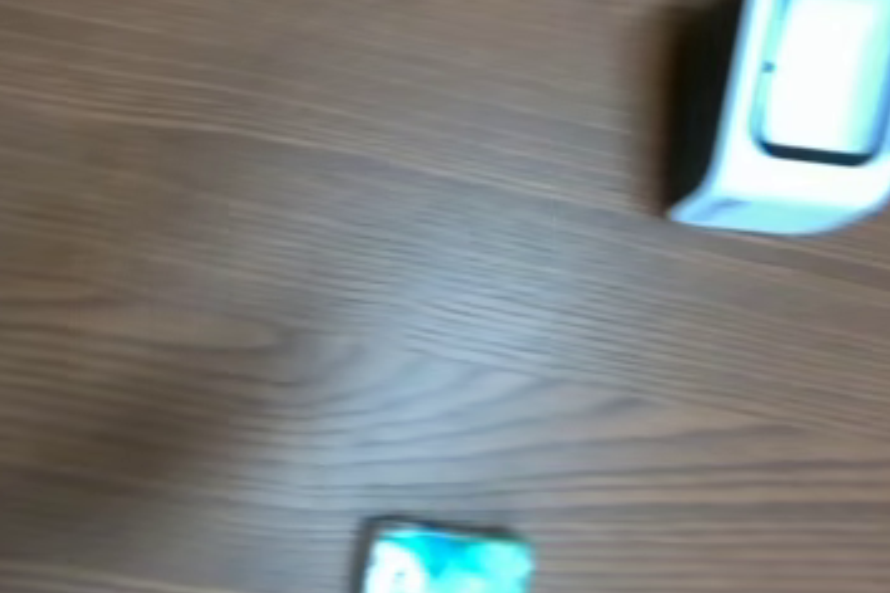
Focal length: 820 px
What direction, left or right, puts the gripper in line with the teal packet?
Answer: right
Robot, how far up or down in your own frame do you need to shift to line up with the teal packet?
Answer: 210mm down
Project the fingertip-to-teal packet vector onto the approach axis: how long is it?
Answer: approx. 199mm
